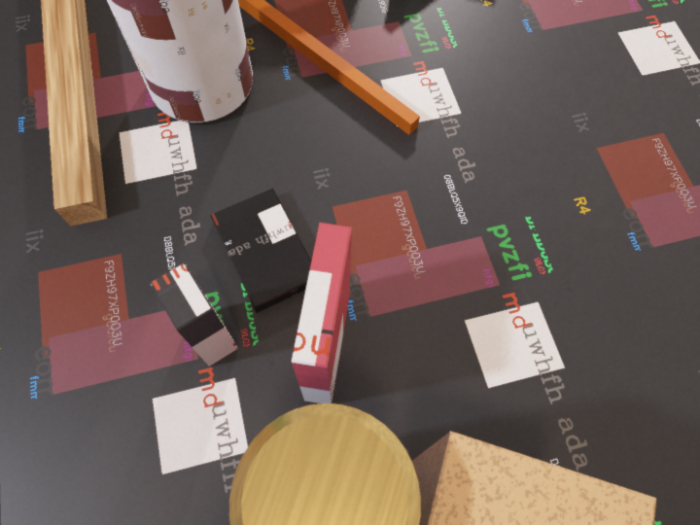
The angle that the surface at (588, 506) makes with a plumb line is 90°.
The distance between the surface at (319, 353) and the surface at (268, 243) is 0.115 meters.
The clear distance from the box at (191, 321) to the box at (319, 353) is 0.040 meters.
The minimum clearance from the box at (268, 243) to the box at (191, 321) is 0.018 meters.
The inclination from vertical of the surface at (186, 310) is 90°.
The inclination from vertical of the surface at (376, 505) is 90°.
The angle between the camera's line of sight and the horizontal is 67°.
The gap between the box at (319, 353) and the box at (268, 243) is 0.006 meters.
